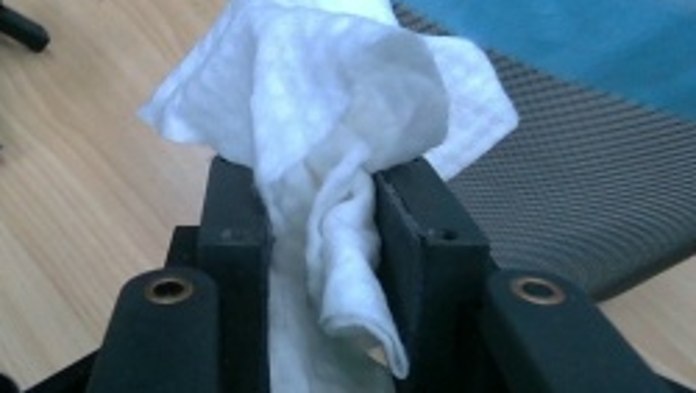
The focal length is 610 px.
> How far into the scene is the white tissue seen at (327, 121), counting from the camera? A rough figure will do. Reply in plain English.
The white tissue seen at (327, 121) lies at roughly 90 mm from the camera.
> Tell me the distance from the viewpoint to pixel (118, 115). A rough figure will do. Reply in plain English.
Pixel (118, 115) is at a depth of 406 mm.
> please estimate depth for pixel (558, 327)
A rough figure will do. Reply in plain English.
The distance between the lens and pixel (558, 327) is 67 mm.
